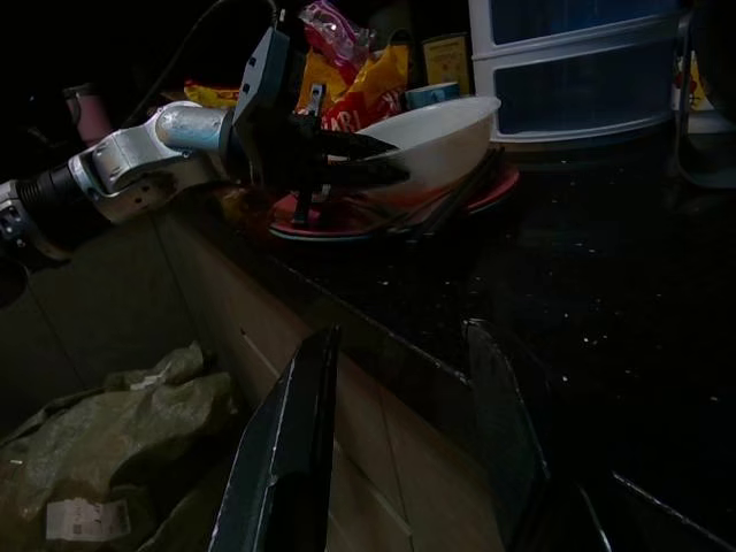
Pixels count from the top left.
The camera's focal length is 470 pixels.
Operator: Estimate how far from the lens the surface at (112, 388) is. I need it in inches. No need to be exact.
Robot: 41 in
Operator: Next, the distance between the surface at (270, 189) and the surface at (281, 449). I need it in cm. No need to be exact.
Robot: 29 cm
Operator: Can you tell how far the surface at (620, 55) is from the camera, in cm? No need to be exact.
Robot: 49 cm
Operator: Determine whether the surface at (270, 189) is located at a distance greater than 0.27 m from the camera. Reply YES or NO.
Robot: YES
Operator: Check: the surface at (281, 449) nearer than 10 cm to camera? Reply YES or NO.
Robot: YES
